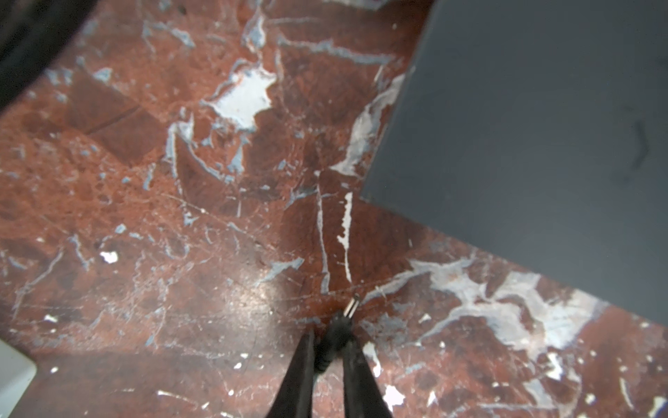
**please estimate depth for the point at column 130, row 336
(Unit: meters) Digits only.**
0.100

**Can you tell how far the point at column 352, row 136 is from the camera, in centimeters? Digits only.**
7.8

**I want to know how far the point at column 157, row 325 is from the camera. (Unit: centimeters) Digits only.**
9.8

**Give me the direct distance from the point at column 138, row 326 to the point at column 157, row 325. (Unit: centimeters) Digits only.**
0.8

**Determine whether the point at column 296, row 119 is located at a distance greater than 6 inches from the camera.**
No

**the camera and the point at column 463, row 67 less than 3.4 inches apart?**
Yes

